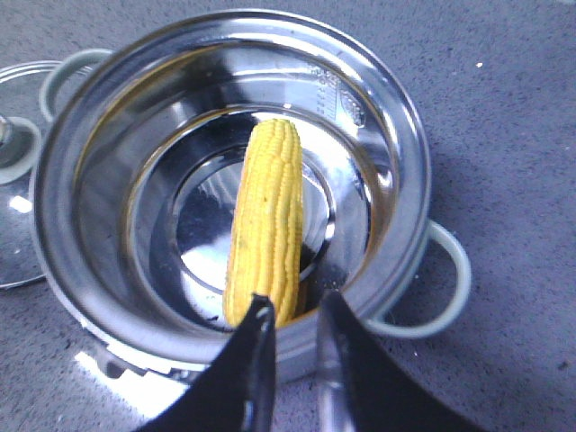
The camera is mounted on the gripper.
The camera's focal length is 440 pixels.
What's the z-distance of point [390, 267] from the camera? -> 23.3 cm
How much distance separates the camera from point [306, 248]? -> 35.2 cm
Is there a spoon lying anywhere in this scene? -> No, there isn't.
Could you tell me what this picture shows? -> A yellow ear of corn lies in a shiny metal pot on a dark speckled surface, with a lid beside it and dark gripper fingers blurred at the bottom edge.
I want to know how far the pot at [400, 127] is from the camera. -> 26.6 cm
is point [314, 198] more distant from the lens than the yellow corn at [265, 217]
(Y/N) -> Y
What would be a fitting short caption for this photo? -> Corn in a shiny metal pot
